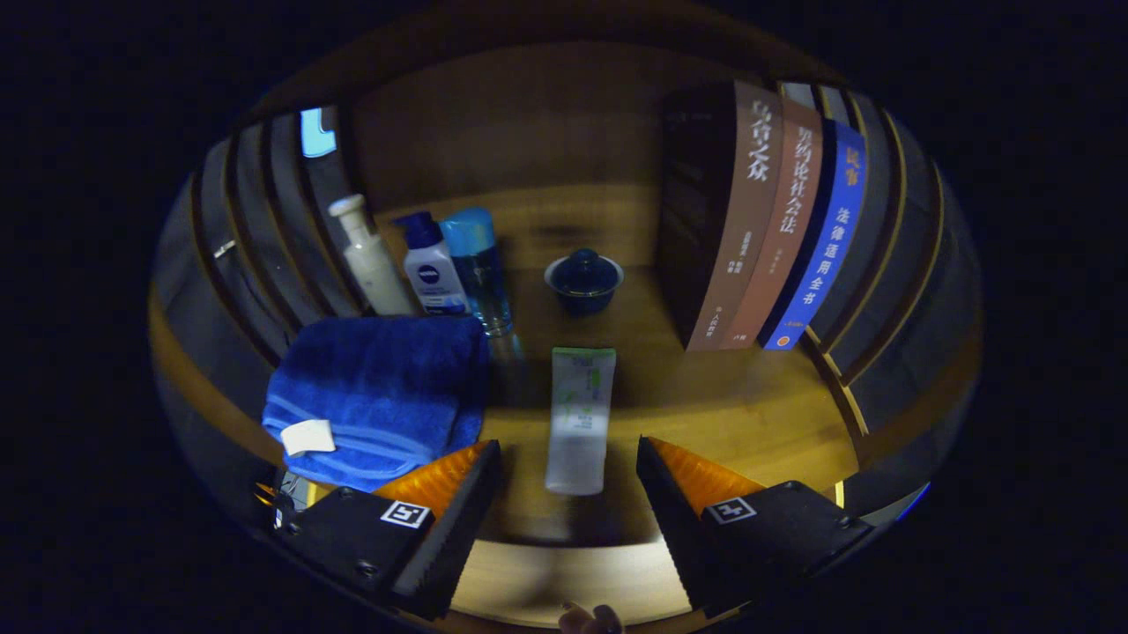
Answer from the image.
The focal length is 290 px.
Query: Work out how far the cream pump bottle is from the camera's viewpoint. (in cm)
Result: 21.5
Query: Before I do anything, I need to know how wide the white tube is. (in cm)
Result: 4.3
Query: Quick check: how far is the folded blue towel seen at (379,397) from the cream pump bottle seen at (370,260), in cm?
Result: 15.2
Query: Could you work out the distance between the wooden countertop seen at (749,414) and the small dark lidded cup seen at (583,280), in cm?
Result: 19.8
